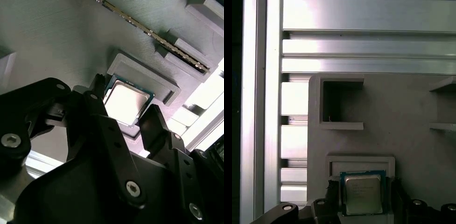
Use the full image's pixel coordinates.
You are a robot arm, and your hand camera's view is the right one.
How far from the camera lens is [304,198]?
17.1cm

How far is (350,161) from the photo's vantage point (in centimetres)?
15.3

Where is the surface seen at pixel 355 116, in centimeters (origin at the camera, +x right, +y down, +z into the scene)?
(1.1, 0.4, 16.4)

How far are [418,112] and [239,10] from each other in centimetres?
122.9

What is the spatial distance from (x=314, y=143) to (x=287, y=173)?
40 mm

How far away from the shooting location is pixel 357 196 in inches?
5.65

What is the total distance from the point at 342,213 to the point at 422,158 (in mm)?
82

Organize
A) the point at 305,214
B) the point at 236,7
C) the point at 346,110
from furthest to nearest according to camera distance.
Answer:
1. the point at 236,7
2. the point at 346,110
3. the point at 305,214

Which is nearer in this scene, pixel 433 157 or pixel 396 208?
pixel 396 208

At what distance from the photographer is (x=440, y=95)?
16.0cm

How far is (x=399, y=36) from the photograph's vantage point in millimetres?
171

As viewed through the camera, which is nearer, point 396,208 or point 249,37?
point 396,208

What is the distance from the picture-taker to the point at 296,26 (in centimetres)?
17.5

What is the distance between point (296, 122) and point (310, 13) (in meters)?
0.103

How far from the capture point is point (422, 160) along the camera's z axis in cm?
15.9

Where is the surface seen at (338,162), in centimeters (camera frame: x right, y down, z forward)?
(-0.4, 4.2, 15.4)

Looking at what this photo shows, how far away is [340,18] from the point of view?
17.3cm
